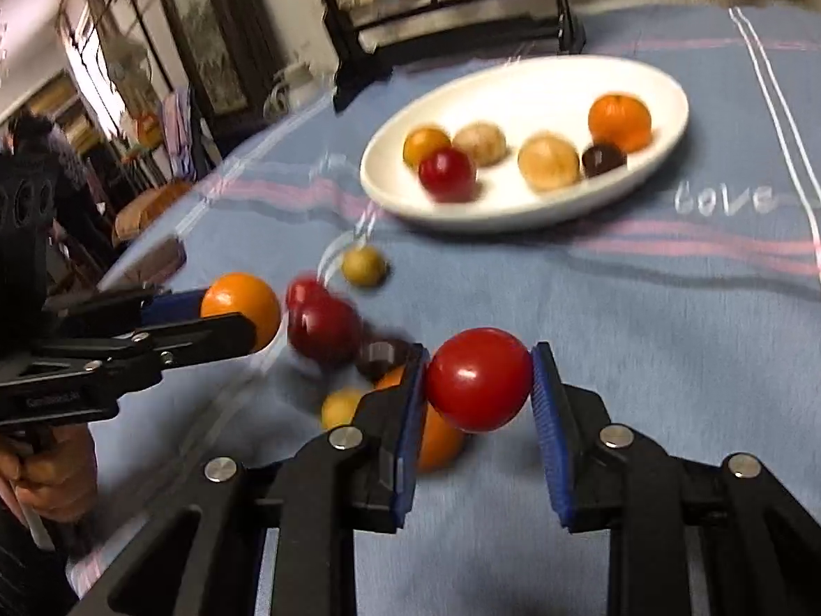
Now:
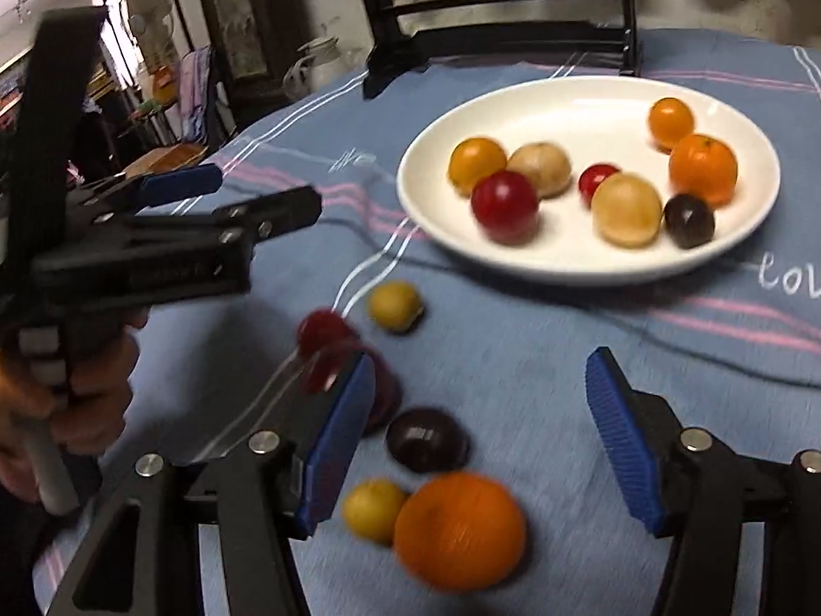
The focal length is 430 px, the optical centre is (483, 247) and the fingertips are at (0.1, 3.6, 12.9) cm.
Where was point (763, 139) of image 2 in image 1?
[676, 87]
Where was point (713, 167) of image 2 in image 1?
[624, 118]
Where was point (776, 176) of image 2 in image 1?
[684, 115]
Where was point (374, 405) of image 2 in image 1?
[345, 341]
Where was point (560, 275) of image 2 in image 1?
[494, 223]
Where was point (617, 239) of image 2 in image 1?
[541, 187]
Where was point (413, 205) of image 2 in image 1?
[375, 188]
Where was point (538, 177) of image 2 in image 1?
[476, 150]
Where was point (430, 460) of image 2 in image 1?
[388, 368]
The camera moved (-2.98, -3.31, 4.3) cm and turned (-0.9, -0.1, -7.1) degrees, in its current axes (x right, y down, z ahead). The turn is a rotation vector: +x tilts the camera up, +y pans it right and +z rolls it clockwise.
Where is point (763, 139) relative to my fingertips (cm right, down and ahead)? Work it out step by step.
Match in image 1: (676, 87)
Lens distortion: too large to triangulate
Depth ~ 24.1 cm
Right of the camera ~ 19.1 cm
Down from the camera ~ -7.4 cm
Offset = (right, down, depth) - fingertips = (19.1, -7.4, 24.1) - (0.1, 3.6, 12.9) = (19.0, -11.0, 11.2) cm
If I closed now, would that point be between the fingertips? no
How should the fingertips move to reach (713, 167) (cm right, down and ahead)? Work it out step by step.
Match in image 1: (624, 118)
Lens distortion: too large to triangulate
Depth ~ 22.3 cm
Right of the camera ~ 13.5 cm
Down from the camera ~ -4.7 cm
Offset = (right, down, depth) - fingertips = (13.5, -4.7, 22.3) - (0.1, 3.6, 12.9) = (13.4, -8.3, 9.4) cm
If I closed now, would that point be between the fingertips? no
